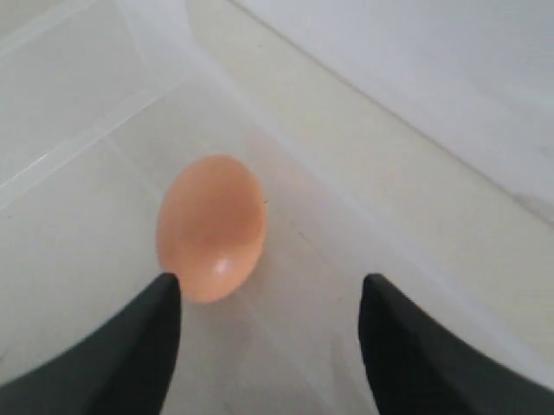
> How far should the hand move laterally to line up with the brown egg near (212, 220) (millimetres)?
left: 22 millimetres
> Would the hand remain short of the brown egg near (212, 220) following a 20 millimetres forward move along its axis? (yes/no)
yes
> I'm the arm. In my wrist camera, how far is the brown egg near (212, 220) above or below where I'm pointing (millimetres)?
up: 6 millimetres
